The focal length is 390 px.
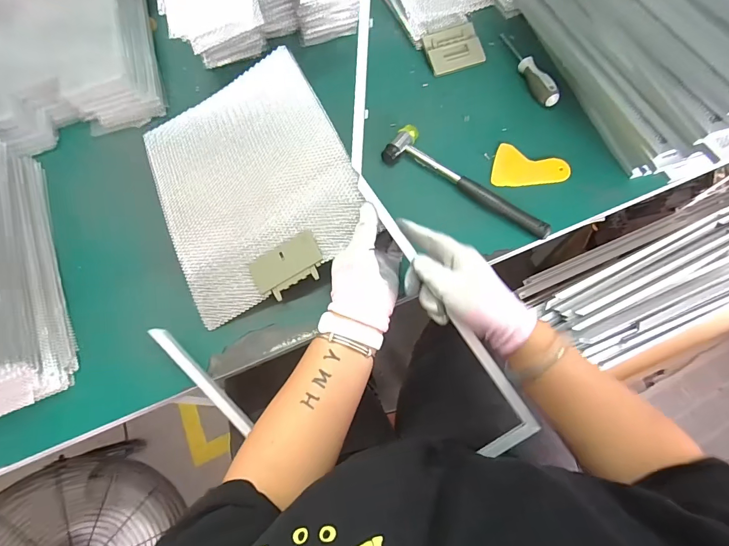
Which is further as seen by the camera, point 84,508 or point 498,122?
point 84,508

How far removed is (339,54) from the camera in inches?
24.08

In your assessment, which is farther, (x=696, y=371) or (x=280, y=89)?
(x=696, y=371)

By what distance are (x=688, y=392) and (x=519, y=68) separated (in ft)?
2.529

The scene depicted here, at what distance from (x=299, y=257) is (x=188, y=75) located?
39.4 cm

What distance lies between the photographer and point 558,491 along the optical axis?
0.275m

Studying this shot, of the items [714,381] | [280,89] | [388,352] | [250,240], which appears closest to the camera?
[250,240]

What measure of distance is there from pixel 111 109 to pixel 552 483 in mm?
693

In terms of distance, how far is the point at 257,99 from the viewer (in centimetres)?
53.5

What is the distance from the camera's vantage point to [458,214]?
0.515 meters

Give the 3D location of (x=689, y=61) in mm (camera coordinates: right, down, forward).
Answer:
(313, -203, 373)

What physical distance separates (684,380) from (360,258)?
2.760 ft

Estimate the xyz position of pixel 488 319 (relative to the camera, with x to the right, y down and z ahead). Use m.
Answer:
(0.125, 0.047, 0.388)

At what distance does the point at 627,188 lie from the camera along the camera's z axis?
527 millimetres

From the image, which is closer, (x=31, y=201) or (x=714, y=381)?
(x=31, y=201)

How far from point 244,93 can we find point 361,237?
11.77 inches

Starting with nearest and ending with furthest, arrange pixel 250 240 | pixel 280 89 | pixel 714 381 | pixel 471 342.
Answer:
pixel 471 342, pixel 250 240, pixel 280 89, pixel 714 381

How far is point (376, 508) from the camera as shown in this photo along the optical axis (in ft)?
0.863

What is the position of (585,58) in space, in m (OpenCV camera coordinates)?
(0.281, -0.272, 0.493)

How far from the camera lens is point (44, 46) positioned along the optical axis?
1.810ft

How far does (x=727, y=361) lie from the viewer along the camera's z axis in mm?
868

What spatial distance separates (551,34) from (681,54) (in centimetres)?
21.8

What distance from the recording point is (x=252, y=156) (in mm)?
504
